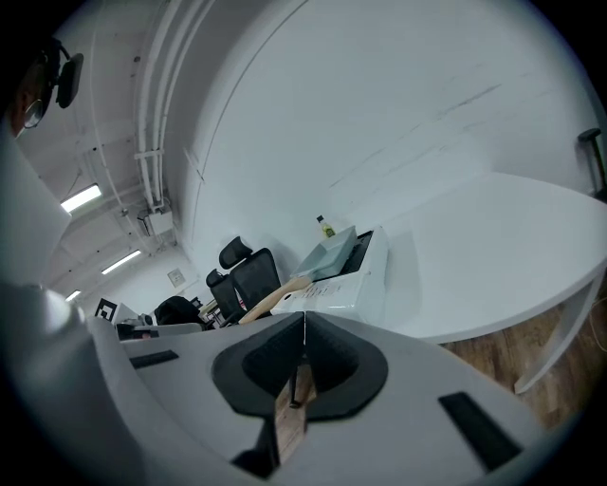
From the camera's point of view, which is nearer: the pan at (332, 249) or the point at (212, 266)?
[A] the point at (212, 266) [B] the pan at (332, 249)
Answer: B
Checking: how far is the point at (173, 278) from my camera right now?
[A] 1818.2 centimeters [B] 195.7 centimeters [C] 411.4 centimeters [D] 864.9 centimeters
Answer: C
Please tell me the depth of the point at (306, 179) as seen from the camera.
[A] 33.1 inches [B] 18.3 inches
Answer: A
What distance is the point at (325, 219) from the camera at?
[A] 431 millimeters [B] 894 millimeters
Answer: B
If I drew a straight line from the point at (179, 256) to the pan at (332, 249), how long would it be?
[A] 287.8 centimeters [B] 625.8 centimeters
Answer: B
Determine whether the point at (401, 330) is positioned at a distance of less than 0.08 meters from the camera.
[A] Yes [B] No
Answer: B
